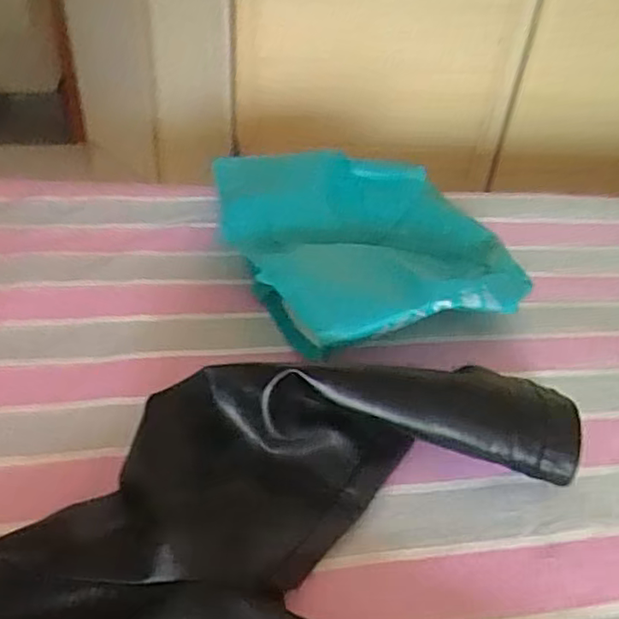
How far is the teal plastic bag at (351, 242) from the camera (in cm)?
80.1
